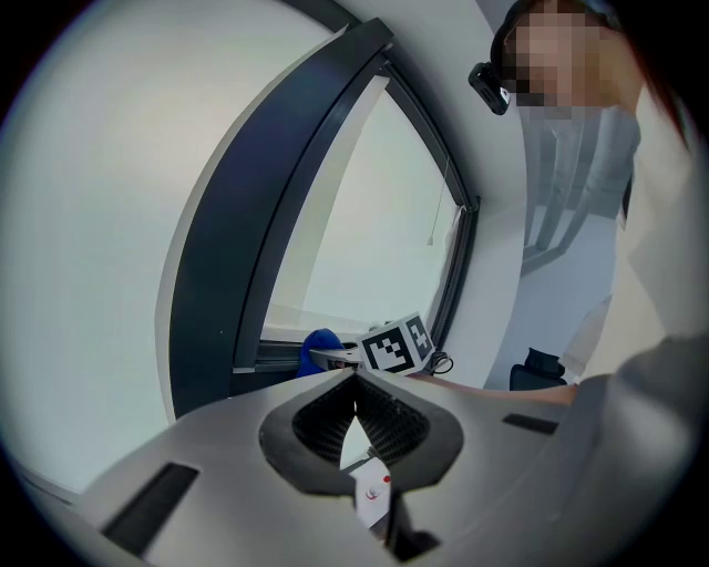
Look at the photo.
**Question:** What's the distance to the surface at x=380, y=336 from the camera position?
A) 0.192 m
B) 0.122 m
C) 0.077 m
**Answer:** A) 0.192 m

**Question:** Find the distance between the surface at x=291, y=267 and the camera.
A) 0.511 m
B) 0.307 m
**Answer:** B) 0.307 m

**Question:** Along the viewing direction, how far away is the surface at x=502, y=280?
A) 0.365 m
B) 0.631 m
**Answer:** B) 0.631 m

**Question:** Please report the distance between the lens and the surface at x=374, y=226.
A) 0.425 m
B) 0.272 m
**Answer:** A) 0.425 m

**Question:** Depth reading at the surface at x=315, y=164?
A) 0.210 m
B) 0.099 m
**Answer:** A) 0.210 m

**Question:** Which would the camera see as farther away: the surface at x=247, y=322 or the surface at x=492, y=194?
A) the surface at x=247, y=322
B) the surface at x=492, y=194
**Answer:** B) the surface at x=492, y=194

**Question:** what is distance between the surface at x=315, y=164 and the surface at x=374, y=226
A) 0.244 m
B) 0.062 m
C) 0.123 m
**Answer:** A) 0.244 m

